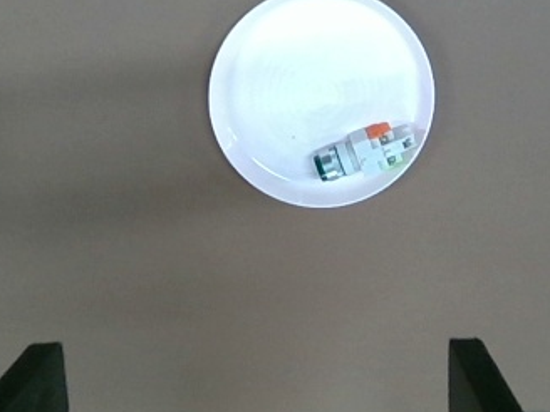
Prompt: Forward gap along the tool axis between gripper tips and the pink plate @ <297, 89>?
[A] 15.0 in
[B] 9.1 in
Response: [A]

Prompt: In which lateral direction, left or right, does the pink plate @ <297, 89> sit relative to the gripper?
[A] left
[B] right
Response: [B]

